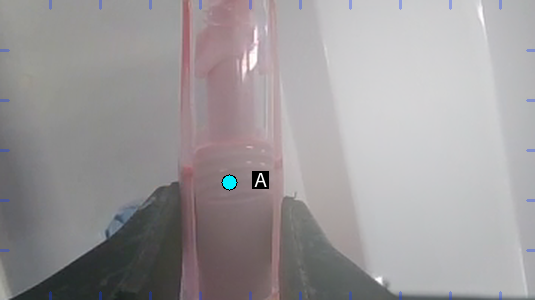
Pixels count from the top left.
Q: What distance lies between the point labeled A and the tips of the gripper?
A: 22 mm
